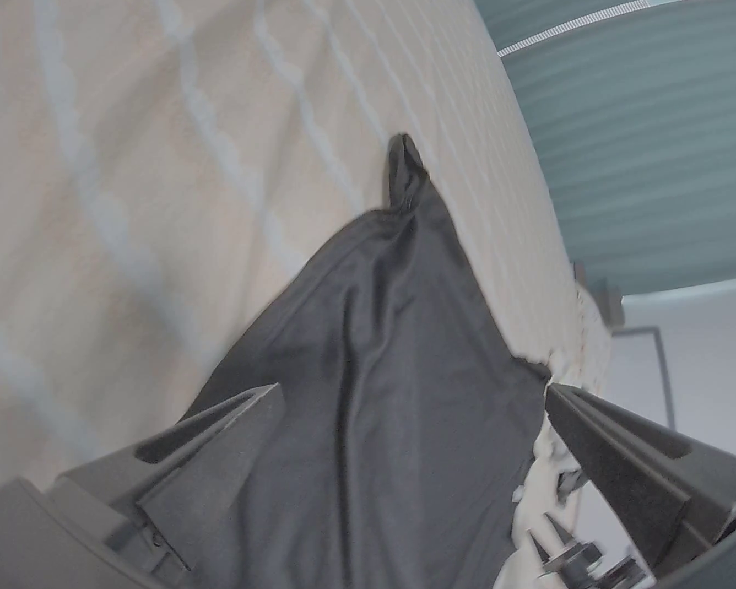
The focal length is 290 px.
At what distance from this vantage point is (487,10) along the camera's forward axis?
85.2 centimetres

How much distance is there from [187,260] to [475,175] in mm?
422

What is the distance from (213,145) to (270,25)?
120 millimetres

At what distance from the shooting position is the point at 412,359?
24.4cm

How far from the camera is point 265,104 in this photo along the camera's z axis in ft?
0.535

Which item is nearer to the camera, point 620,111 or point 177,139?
point 177,139

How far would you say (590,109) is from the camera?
92.5 cm

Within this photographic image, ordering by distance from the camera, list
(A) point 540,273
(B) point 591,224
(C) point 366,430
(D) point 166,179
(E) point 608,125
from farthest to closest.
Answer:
(B) point 591,224, (E) point 608,125, (A) point 540,273, (C) point 366,430, (D) point 166,179

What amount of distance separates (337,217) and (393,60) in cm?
23.2

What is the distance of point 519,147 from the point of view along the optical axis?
71.8 centimetres

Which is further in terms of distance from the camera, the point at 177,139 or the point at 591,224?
the point at 591,224

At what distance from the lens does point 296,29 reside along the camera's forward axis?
0.174 m

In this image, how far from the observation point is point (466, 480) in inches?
11.97

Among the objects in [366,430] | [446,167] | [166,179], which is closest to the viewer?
[166,179]

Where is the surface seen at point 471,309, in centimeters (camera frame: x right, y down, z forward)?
(12.7, 2.1, 33.8)

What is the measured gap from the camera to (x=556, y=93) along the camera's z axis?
3.181 feet

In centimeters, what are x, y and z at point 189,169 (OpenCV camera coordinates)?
(-9.9, -6.3, 13.5)

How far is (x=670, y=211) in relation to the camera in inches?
38.37

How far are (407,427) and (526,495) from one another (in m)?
0.485

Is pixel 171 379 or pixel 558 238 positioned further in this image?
pixel 558 238

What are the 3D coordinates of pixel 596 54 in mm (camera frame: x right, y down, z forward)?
(1000, -1057, 739)

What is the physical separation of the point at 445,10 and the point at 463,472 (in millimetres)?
872

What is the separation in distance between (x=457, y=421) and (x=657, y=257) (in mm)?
1880
